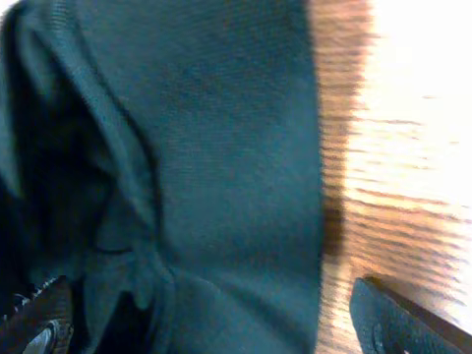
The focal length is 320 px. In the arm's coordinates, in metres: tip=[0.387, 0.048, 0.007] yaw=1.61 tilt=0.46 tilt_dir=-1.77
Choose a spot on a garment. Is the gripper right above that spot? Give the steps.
Garment: at (115, 162)
Spot straight below the gripper: (240, 265)
Error right in the image ≈ -0.044 m
Error up in the image ≈ 0.033 m
Image right, in the arm's axes = (cos(yaw), sin(yaw)) = (cos(1.61), sin(1.61)) = (-0.039, 0.999)
Image up, in the arm's axes = (-sin(yaw), cos(yaw)) = (-0.999, -0.039)
Move = error right · image right + error up · image up = -0.044 · (-0.039, 0.999) + 0.033 · (-0.999, -0.039) = (-0.031, -0.045) m
Target = tip + move = (0.387, 0.048) + (-0.031, -0.045) = (0.356, 0.003) m
Distance to move = √((-0.031)² + (-0.045)²) = 0.055 m
Lined up (within 0.02 m)? 0.055 ≥ 0.02, so no
